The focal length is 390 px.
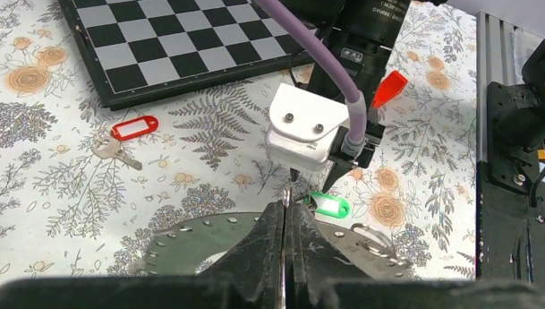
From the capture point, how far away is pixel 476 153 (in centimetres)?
50.3

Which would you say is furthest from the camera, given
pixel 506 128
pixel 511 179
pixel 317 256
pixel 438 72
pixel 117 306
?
pixel 438 72

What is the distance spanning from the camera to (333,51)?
0.965 ft

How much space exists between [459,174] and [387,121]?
11.2 cm

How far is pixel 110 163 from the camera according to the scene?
1.272 feet

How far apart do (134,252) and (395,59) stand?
1.480ft

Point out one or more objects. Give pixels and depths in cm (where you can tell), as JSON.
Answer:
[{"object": "green tag", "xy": [331, 205], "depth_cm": 40.4}, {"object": "keyring", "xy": [134, 128]}]

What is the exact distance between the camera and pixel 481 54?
0.634m

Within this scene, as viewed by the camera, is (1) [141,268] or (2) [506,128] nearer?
(1) [141,268]

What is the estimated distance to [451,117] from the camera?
1.731 ft

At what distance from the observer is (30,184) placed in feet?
1.182

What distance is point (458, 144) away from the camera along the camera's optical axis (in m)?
0.500

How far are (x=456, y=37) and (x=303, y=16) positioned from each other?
495 millimetres

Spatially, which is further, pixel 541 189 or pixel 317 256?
pixel 541 189

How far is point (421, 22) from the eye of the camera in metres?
0.652

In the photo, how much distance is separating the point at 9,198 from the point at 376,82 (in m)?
0.332

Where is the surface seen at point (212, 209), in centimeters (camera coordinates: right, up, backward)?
(-5.8, -5.3, -37.9)

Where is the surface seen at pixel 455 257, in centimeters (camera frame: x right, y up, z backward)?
(19.7, -11.1, -40.0)
